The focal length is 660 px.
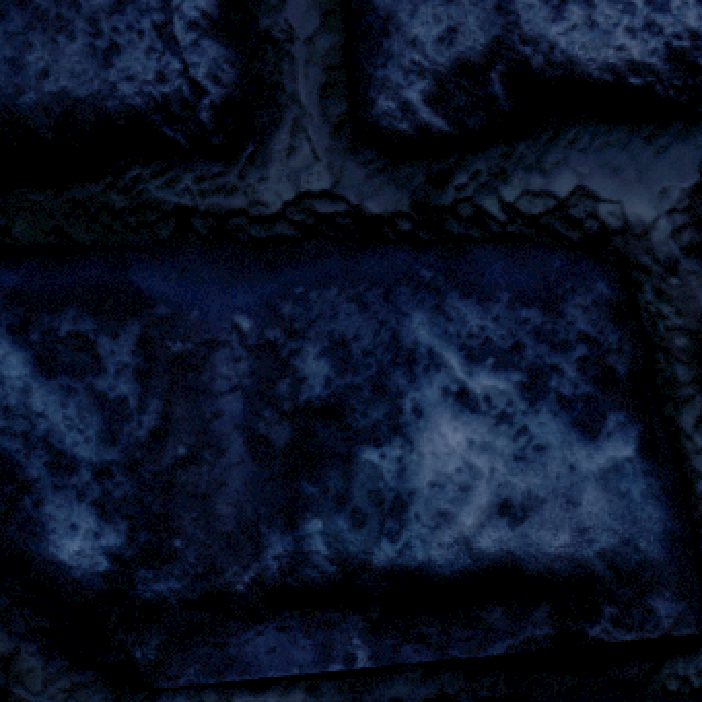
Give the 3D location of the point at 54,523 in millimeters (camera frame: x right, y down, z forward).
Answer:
(-332, 194, 834)

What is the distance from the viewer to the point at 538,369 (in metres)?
0.73

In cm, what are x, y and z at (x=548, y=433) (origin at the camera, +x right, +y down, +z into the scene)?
(23, 9, 74)

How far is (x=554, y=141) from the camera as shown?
0.70 metres

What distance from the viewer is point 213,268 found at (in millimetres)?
772

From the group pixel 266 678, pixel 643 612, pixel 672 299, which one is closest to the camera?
pixel 672 299

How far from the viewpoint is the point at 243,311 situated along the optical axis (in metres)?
0.77

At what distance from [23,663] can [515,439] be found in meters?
0.63

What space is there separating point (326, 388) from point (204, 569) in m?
0.25

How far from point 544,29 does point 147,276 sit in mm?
527

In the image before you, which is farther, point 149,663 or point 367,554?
point 149,663

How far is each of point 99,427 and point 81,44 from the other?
1.41 feet

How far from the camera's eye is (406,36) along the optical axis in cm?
71

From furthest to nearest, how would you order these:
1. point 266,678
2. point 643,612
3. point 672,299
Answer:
point 266,678 > point 643,612 > point 672,299

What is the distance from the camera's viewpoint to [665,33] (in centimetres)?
67

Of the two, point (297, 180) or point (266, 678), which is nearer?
point (297, 180)

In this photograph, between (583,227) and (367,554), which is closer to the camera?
(583,227)

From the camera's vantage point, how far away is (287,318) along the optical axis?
77 cm

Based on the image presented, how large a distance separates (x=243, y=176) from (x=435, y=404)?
34 cm

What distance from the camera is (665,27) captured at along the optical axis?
668mm

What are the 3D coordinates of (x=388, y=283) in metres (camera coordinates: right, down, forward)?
(0.05, -0.08, 0.75)

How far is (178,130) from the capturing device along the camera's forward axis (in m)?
0.76

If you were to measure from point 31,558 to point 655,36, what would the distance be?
3.05 ft
